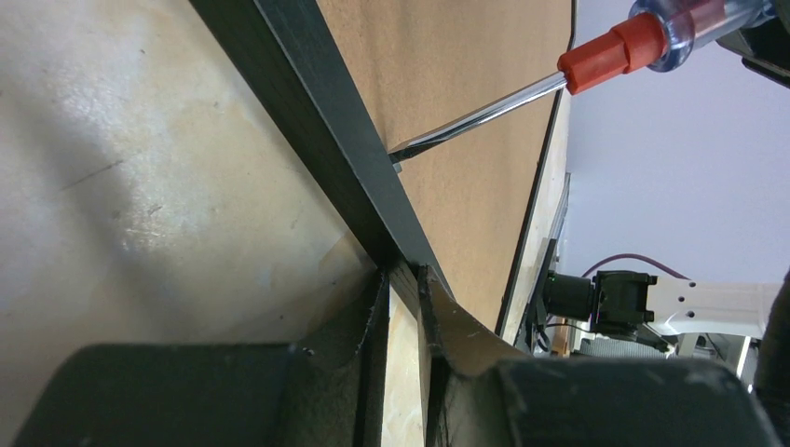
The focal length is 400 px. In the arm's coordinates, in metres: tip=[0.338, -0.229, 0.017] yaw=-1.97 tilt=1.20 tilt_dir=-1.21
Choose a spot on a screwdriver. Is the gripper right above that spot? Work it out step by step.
Screwdriver: at (670, 27)
Spot straight below the gripper: (401, 275)
Gap right in the picture ≈ 0.004 m
Gap up in the picture ≈ 0.076 m
Picture right, in the arm's axes = (cos(yaw), sin(yaw)) = (cos(-1.97), sin(-1.97)) = (-0.389, -0.921)
Picture up, in the arm's axes = (-sin(yaw), cos(yaw)) = (0.921, -0.389)
Move = gap right · picture right + gap up · picture up = 0.004 · (-0.389, -0.921) + 0.076 · (0.921, -0.389) = (0.068, -0.033) m
New position = tip + move = (0.338, -0.229) + (0.068, -0.033) = (0.406, -0.262) m
Length of the move = √(0.068² + (-0.033)²) = 0.076 m
Lined up (within 0.02 m)? 0.076 ≥ 0.02, so no
